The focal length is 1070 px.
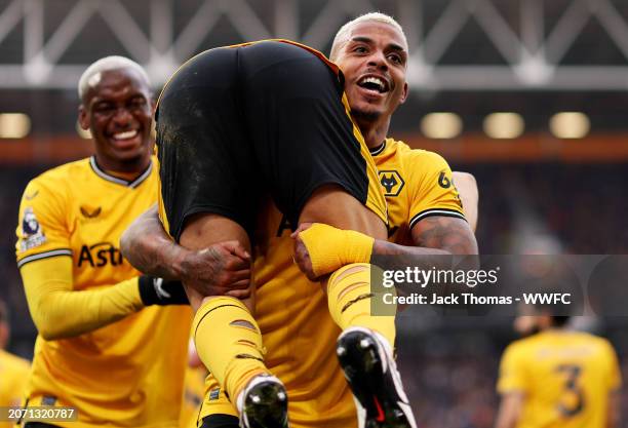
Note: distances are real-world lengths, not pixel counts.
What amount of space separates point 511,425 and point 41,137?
1659 centimetres

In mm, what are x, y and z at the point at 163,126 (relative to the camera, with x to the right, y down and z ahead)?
(-512, -297, 3635)

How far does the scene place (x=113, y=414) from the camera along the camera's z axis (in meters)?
4.98

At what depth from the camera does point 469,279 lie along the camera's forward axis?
385cm

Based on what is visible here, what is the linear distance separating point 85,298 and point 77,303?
1.6 inches

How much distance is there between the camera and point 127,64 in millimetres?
5246

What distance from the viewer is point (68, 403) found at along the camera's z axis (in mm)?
4969

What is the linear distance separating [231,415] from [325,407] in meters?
0.37

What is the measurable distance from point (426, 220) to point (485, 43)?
1578 centimetres

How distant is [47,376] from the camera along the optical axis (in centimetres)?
503

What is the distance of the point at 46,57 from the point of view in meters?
16.5

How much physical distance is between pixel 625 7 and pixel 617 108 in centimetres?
723

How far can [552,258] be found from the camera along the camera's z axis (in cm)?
617

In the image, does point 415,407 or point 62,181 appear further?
point 415,407

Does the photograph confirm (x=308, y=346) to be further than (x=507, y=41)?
No

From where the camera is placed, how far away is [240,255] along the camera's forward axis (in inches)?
136

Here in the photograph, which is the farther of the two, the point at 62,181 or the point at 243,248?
the point at 62,181

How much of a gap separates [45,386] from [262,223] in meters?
1.83

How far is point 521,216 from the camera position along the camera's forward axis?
25.1 meters

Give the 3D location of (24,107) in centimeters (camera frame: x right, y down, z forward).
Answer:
(-587, -216, 2161)

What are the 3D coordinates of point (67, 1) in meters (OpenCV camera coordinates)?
(-3.80, -3.27, 16.44)

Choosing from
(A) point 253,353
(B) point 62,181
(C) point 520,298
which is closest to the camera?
(A) point 253,353

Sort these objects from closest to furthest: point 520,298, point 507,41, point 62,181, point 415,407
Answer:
1. point 520,298
2. point 62,181
3. point 507,41
4. point 415,407
